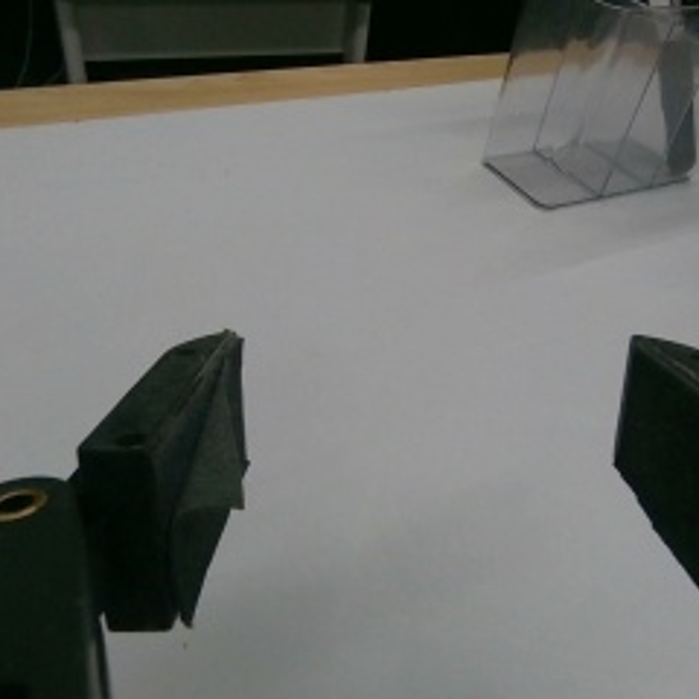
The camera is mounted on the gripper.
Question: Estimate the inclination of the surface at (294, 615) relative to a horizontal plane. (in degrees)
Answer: 0

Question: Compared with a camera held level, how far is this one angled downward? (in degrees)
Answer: 43

